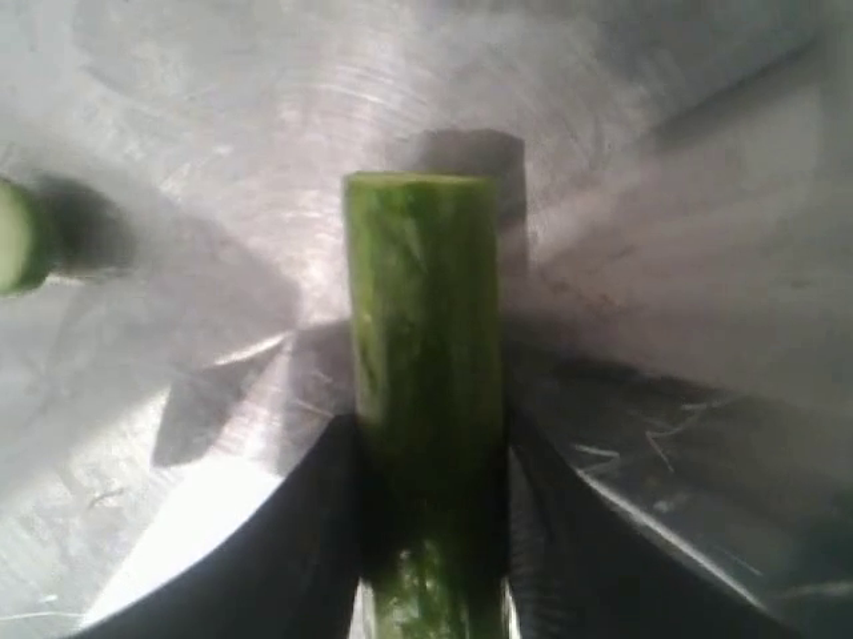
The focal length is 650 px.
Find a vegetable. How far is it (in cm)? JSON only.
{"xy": [419, 229], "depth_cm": 9.2}
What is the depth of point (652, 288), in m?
0.116
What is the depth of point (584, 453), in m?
0.117
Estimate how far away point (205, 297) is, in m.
0.122
